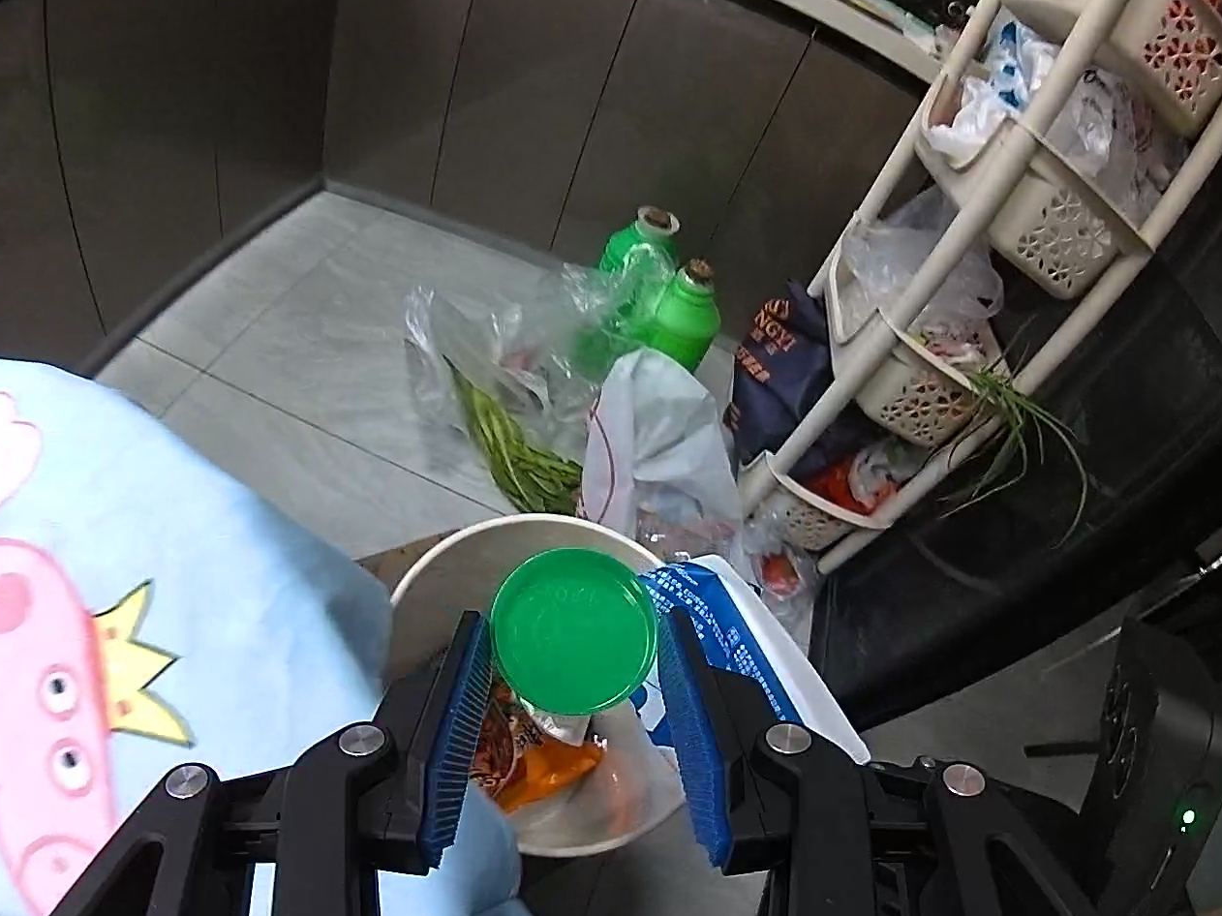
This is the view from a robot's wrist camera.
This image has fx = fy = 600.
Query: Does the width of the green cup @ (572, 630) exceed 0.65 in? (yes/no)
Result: Yes
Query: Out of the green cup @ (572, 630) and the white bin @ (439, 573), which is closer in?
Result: The green cup
